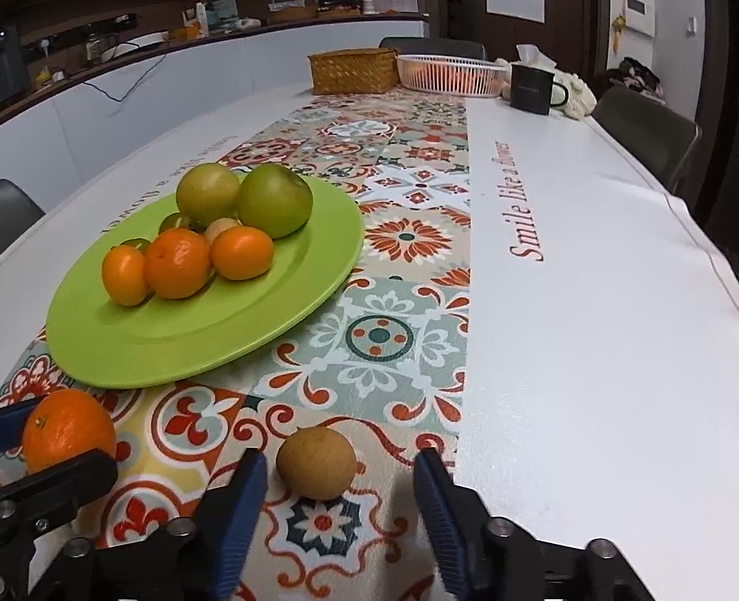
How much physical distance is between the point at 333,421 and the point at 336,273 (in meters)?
0.074

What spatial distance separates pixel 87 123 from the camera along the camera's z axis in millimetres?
813

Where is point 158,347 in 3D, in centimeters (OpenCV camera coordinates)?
(-10.4, 2.0, 15.9)

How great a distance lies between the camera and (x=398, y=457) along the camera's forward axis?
131mm

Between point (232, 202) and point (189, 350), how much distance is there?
0.131 metres

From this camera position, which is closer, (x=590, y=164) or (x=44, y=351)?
(x=44, y=351)

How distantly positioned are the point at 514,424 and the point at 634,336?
0.108 metres

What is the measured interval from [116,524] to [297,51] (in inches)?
78.99

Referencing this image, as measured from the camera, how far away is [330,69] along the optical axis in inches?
26.34

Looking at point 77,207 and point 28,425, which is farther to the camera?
point 77,207

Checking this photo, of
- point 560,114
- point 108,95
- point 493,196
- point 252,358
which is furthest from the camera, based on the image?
point 108,95

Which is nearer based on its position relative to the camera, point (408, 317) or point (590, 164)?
point (408, 317)

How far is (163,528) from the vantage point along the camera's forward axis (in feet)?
0.207

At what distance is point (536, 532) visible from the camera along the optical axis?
0.344 feet

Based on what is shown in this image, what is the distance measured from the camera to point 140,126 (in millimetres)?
1038

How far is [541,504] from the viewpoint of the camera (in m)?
0.113

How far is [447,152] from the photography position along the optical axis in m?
0.380

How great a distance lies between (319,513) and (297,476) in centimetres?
2.0

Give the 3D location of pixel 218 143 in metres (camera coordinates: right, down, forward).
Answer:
(-0.211, -0.236, 0.473)

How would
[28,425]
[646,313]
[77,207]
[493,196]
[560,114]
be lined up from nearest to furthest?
[28,425]
[646,313]
[493,196]
[77,207]
[560,114]

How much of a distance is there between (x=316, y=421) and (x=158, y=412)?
0.252 ft

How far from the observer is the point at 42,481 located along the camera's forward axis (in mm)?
68

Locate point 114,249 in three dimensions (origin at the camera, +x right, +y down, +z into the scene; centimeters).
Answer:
(-15.2, -3.7, 18.4)
